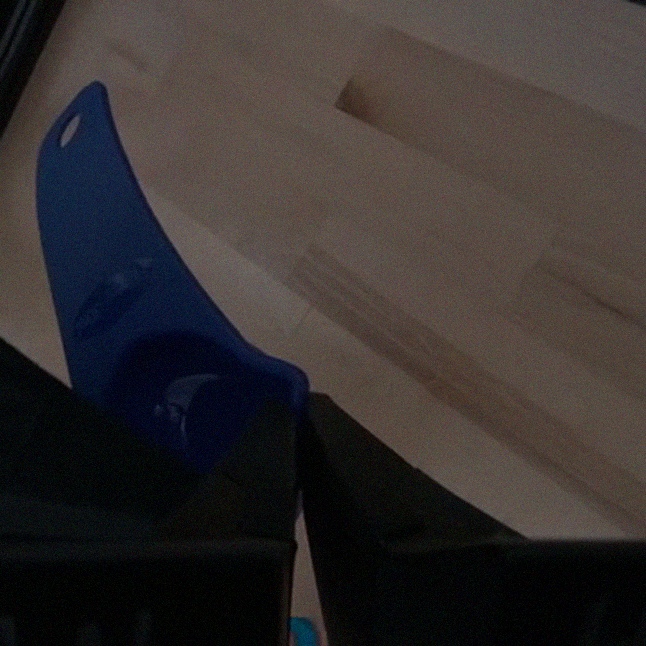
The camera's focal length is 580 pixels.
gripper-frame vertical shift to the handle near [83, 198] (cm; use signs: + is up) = +3.6
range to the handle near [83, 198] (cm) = 14.7
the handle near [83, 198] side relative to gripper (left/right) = left
